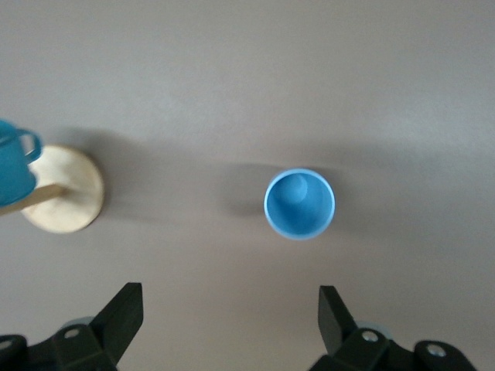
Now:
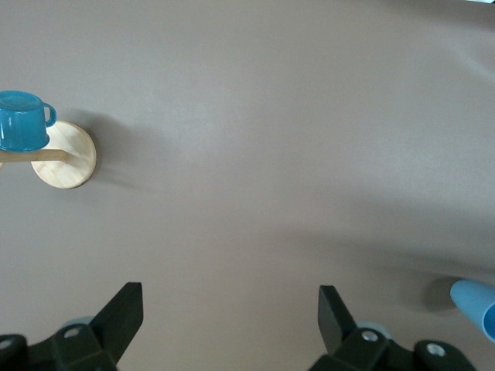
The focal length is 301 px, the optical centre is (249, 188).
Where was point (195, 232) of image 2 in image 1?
[244, 269]
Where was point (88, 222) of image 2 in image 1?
[104, 271]
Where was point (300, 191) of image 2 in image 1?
[377, 203]
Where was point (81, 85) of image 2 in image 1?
[69, 93]
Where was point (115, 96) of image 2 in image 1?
[117, 103]
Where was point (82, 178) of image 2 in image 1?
[88, 217]
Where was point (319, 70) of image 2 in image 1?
[394, 38]
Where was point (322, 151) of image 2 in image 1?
[404, 148]
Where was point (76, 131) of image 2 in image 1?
[72, 157]
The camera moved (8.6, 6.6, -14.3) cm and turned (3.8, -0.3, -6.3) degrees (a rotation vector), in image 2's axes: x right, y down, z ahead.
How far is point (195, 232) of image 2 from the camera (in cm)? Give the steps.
Same point in image 1: (244, 269)
Lens distortion: small
Corrected for the turn = (244, 269) rotated by (-3.8, 0.3, 6.3) degrees = (235, 290)
Parallax in y = 290 - 232 = 58 px
Pixels from centre = 290 - 188 = 102 px
Depth = (focal length * move down - pixels from centre * move ahead) / parallax = (301 * 6.6 - 102 * (-14.3)) / 58 = (1986.6 - (-1458.6)) / 58 = 3445.2 / 58 = 59.4 cm
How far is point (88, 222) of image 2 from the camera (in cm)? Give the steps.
Same point in image 1: (104, 271)
Lens distortion: small
Corrected for the turn = (104, 271) rotated by (-3.8, 0.3, 6.3) degrees = (94, 276)
Parallax in y = 276 - 222 = 54 px
Pixels from centre = 276 - 188 = 88 px
Depth = (focal length * move down - pixels from centre * move ahead) / parallax = (301 * 6.6 - 88 * (-14.3)) / 54 = (1986.6 - (-1258.4)) / 54 = 3245 / 54 = 60.1 cm
